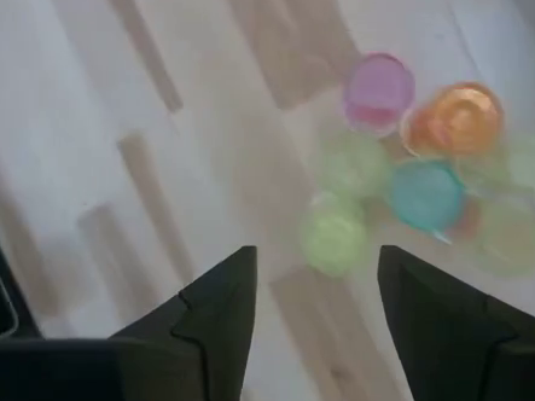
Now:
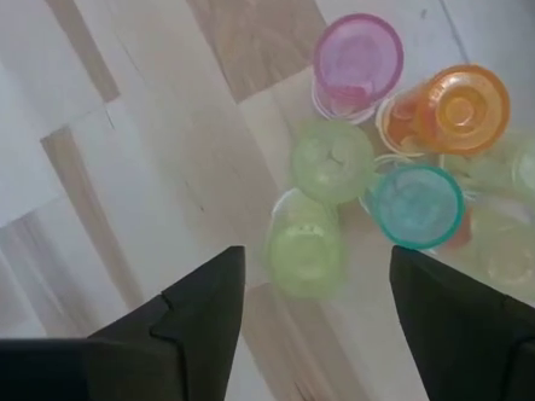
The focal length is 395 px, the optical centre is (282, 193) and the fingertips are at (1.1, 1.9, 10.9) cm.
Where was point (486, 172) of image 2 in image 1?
[491, 168]
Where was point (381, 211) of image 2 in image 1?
[399, 203]
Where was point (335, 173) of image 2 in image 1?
[356, 176]
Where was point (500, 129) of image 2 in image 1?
[495, 134]
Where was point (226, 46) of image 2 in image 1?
[271, 62]
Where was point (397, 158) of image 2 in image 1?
[417, 165]
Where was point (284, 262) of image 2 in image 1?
[317, 248]
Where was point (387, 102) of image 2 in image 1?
[407, 113]
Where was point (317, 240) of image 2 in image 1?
[344, 228]
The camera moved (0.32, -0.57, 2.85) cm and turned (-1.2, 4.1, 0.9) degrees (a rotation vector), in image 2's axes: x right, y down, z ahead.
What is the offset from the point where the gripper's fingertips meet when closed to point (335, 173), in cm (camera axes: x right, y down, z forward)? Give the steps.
In image 1: (356, 176)
Lens distortion: small, but the shift is too small to rely on once the turn is undone
Estimated depth ≈ 10.0 cm
Right of the camera = (x - centre x) * depth / focal length = (335 - 282) * 10.0 / 395 = 1.3 cm
Down from the camera = (y - centre y) * depth / focal length = (173 - 193) * 10.0 / 395 = -0.5 cm
Offset = (right, down, depth) - fingertips = (1.3, -0.5, 10.0) - (1.1, 1.9, 10.9) = (0.2, -2.4, -0.9) cm
Between the fingers? no
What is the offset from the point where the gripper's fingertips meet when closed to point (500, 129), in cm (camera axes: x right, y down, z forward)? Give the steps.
In image 1: (495, 134)
Lens distortion: small
Without the rotation = (495, 134) rotated by (1.2, -4.1, -0.9) degrees = (459, 125)
Disparity in x = 459 - 500 = -41 px
Pixels from centre = 459 - 282 = 177 px
Depth = (focal length * move right - pixels from centre * move ahead) / disparity = (395 * 0.32 - 177 * 2.85) / (-41) = (126.4 - 504.45) / (-41) = -378.05 / (-41) = 9.2 cm
Right of the camera = (x - centre x) * depth / focal length = (500 - 282) * 9.2 / 395 = 5.1 cm
Down from the camera = (y - centre y) * depth / focal length = (129 - 193) * 9.2 / 395 = -1.5 cm
Offset = (right, down, depth) - fingertips = (5.1, -1.5, 9.2) - (1.1, 1.9, 10.9) = (4.0, -3.4, -1.7) cm
Between the fingers? no
